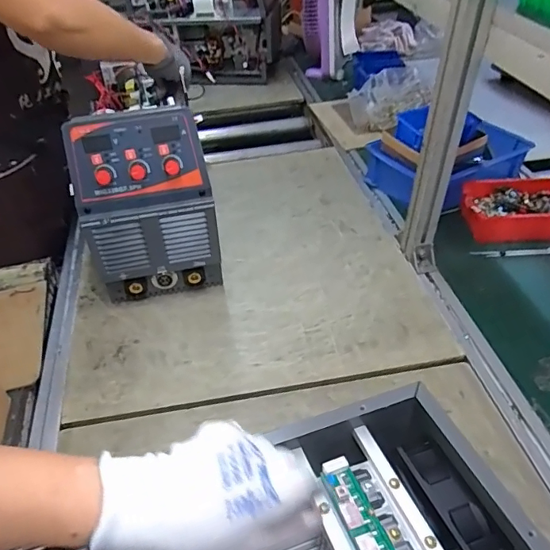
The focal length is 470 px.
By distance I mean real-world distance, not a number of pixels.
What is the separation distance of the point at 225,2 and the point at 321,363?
1385mm

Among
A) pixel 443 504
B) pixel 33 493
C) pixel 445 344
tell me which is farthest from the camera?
pixel 445 344

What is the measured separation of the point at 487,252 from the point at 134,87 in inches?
28.43

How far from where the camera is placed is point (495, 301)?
2.672 feet

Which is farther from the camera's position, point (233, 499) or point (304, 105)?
point (304, 105)

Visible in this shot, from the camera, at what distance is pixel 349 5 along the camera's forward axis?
1073mm

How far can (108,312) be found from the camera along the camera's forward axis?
812mm

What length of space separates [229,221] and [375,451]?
2.140ft

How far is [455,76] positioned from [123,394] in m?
0.663

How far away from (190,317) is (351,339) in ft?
0.891

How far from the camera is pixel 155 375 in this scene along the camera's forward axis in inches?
27.51

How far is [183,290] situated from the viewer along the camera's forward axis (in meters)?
0.848

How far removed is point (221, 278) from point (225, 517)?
590 mm

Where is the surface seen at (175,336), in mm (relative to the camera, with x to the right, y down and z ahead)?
(-165, 102, 764)

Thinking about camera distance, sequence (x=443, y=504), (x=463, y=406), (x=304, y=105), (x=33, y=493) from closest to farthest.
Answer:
(x=33, y=493) < (x=443, y=504) < (x=463, y=406) < (x=304, y=105)

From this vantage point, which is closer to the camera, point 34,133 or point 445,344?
point 445,344

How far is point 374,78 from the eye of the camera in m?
1.299

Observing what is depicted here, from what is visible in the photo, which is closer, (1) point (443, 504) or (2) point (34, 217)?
(1) point (443, 504)

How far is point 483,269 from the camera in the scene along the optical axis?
0.876m

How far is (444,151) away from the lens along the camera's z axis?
30.59 inches

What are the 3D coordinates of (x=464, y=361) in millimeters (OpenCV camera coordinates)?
(279, 130, 706)

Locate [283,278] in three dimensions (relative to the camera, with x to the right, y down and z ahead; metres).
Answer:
(0.014, 0.009, 0.870)

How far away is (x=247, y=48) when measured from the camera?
172.1 cm
